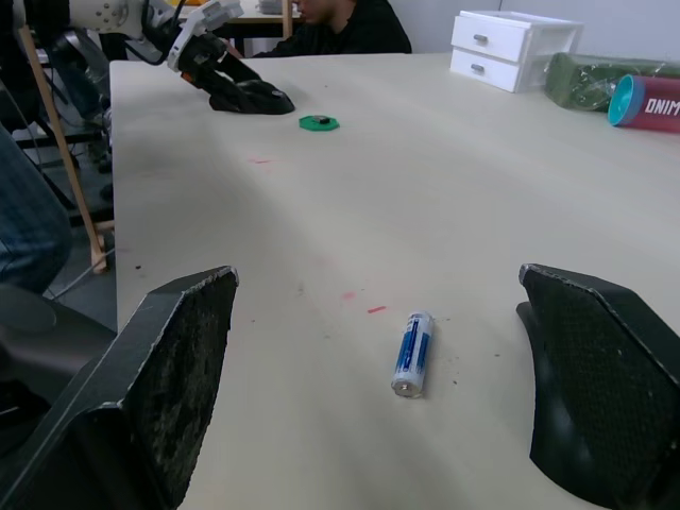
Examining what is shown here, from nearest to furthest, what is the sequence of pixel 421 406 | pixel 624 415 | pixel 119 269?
pixel 624 415 < pixel 421 406 < pixel 119 269

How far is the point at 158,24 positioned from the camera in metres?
0.480

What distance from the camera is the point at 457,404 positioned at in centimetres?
18.9

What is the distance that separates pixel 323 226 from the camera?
1.004ft

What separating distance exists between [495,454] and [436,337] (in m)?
0.066

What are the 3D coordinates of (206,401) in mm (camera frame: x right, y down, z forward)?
(-25, 29, 79)

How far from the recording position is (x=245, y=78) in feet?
1.716

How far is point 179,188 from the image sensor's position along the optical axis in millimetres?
346

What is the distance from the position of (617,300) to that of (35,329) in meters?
0.449

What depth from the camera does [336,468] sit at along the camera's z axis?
0.162m

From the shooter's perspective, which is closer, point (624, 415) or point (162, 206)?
point (624, 415)

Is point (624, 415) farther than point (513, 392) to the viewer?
No

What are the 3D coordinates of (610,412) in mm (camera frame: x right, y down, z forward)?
(46, 27, 70)

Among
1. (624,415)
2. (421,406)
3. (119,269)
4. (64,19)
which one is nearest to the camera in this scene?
(624,415)

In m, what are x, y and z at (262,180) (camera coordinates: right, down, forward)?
(-0.066, -0.061, 0.365)

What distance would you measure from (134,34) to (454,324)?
1.600 ft

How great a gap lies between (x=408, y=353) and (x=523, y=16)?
788 mm

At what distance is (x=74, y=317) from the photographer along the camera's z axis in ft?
1.400

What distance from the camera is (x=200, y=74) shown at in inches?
19.18

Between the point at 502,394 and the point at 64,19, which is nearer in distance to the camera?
the point at 502,394

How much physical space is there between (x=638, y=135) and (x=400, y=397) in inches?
21.88

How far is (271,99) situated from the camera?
1.667 feet

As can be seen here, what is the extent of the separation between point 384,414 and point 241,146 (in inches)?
12.88
